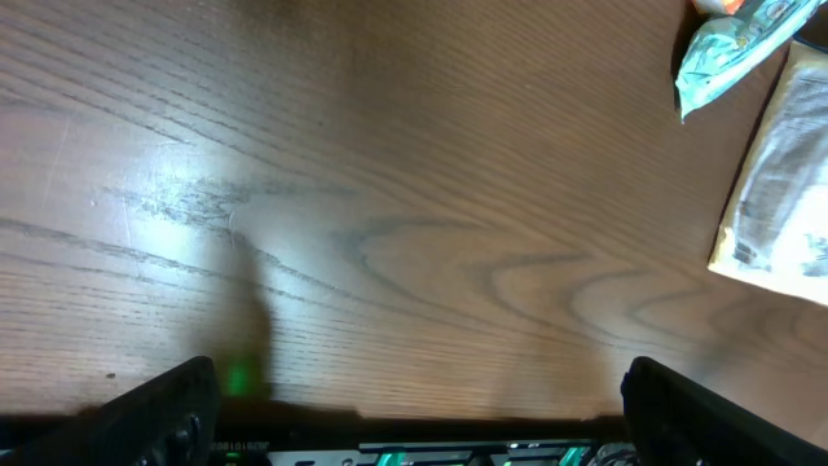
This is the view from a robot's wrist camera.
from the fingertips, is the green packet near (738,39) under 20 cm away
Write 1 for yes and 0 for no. 0
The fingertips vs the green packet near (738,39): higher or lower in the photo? lower
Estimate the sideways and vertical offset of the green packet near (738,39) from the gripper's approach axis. right: 20.9 cm, up: 6.7 cm
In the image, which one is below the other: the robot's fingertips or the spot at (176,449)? the spot at (176,449)
